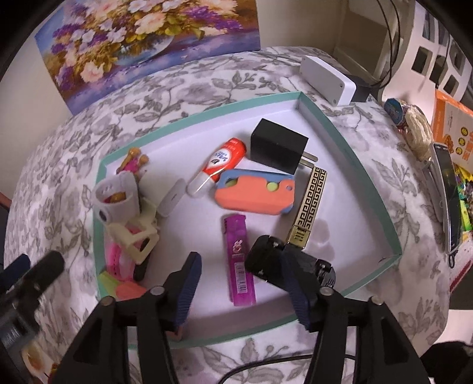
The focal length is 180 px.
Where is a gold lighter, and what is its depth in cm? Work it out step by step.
Position in the image: (310, 207)
Edge pixels: (300, 203), (318, 209)
Apparent size = √((318 - 300)² + (209 - 203)²) = 19 px
Real size ≈ 1.6 cm
Distance from the camera = focal length × real size / apparent size = 180 × 1.6 / 19 = 15.2 cm
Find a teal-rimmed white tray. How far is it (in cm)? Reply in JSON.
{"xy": [340, 207], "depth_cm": 16.9}
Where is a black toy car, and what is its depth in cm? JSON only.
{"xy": [284, 263], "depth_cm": 10.7}
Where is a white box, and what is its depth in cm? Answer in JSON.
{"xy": [328, 77], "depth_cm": 20.4}
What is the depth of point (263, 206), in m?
0.158
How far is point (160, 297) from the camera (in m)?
0.070
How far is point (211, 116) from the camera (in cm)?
20.4
